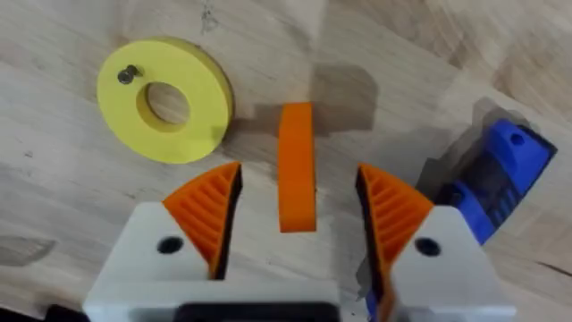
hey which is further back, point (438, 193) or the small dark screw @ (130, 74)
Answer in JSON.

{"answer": "point (438, 193)"}

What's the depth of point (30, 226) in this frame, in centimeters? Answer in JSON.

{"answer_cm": 31.1}

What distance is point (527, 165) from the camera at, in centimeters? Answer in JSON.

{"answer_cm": 20.8}

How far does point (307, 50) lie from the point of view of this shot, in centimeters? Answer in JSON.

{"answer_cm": 21.5}

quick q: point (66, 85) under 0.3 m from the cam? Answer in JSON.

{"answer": true}

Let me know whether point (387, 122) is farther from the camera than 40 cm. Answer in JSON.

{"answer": false}

